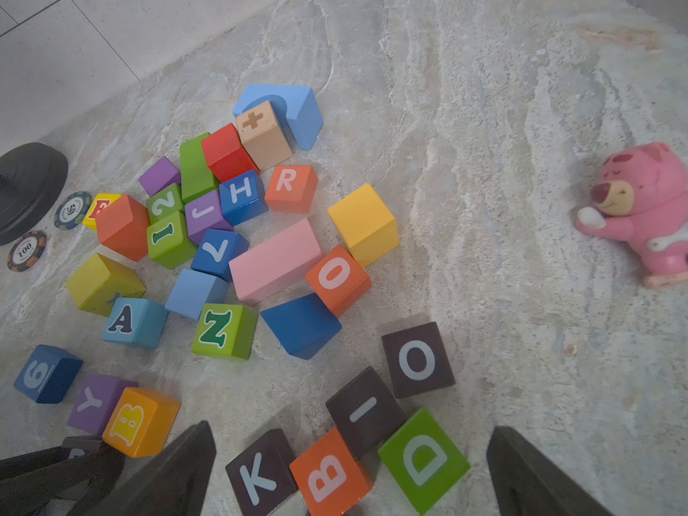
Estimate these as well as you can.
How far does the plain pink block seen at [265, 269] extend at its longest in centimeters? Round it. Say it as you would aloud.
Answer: six centimetres
